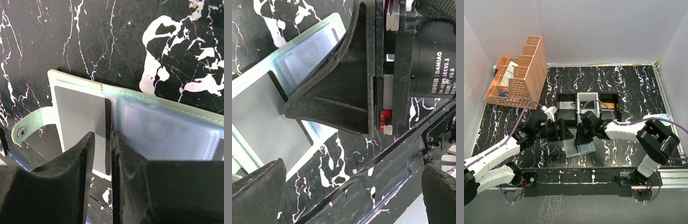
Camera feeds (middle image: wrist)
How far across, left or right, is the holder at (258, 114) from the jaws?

About 7.8 cm left.

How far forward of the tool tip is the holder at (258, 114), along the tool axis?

Roughly 7.1 cm.

